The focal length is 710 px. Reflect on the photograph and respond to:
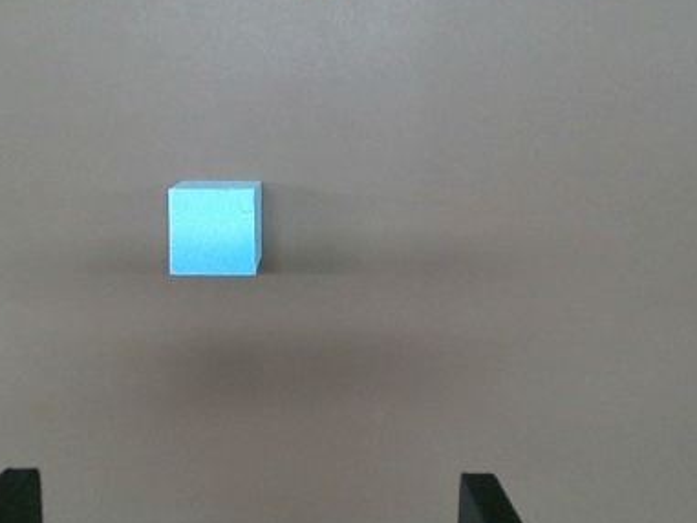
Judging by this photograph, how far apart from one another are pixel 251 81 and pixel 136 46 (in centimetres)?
8.8

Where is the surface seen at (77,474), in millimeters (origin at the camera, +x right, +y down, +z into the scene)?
(-223, 175, 578)

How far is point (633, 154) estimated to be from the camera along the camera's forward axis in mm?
541

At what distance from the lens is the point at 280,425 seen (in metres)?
0.577

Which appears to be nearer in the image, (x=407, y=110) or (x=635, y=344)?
(x=407, y=110)

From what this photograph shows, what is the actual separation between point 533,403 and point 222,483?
26.0 centimetres

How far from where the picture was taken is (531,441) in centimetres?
59.2

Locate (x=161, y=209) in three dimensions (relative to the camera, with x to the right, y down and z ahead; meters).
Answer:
(-0.143, -0.040, 0.531)

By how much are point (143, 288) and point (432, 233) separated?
0.227m

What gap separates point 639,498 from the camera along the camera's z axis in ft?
1.996

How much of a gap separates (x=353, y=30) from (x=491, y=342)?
0.262 meters

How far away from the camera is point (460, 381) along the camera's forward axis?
57.6cm

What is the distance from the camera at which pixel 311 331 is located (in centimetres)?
56.0

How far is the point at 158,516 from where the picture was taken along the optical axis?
1.937ft

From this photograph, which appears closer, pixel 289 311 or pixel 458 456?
pixel 289 311

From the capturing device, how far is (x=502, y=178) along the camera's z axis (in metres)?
0.540

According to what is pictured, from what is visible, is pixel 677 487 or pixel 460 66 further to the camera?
pixel 677 487

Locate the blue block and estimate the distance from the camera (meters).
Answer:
(213, 229), 0.477 meters
